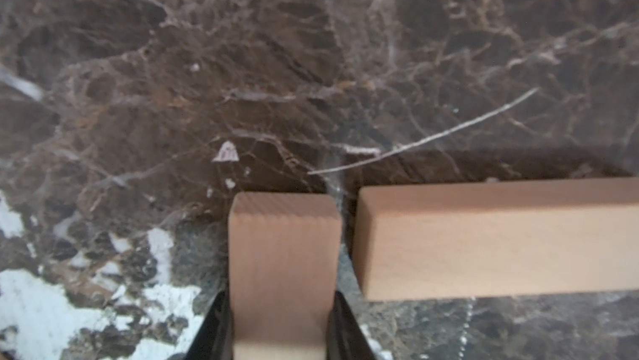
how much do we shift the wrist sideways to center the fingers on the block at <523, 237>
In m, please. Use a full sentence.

In the left-right direction, the block at <523, 237> is displaced from the claw by 0.067 m right.

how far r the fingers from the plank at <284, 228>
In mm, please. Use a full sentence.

From the fingertips, the distance to the plank at <284, 228> comes to 37 mm.

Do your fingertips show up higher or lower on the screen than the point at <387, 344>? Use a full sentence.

The fingertips are higher in the photo.

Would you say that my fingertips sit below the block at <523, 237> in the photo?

Yes.

